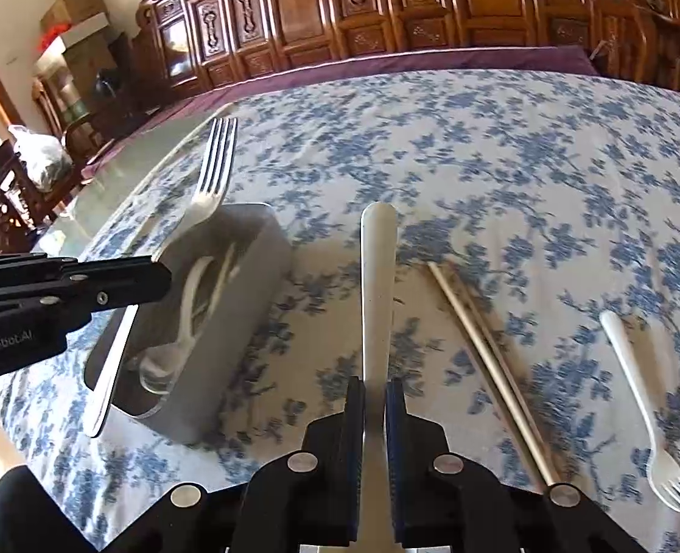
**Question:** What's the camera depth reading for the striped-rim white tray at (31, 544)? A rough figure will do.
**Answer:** This photo doesn't show any striped-rim white tray.

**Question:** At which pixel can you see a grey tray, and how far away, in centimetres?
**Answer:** (231, 326), 27 cm

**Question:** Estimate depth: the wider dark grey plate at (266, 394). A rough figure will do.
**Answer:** I don't see the wider dark grey plate anywhere in the frame.

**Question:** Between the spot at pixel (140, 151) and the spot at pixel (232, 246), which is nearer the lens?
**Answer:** the spot at pixel (232, 246)

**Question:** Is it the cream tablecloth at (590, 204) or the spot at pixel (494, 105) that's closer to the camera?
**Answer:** the cream tablecloth at (590, 204)

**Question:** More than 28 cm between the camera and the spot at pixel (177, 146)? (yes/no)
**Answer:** yes

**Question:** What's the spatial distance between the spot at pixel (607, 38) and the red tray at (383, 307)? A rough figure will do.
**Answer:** I can't see the red tray here.

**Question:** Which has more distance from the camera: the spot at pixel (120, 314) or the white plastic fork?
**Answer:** the spot at pixel (120, 314)

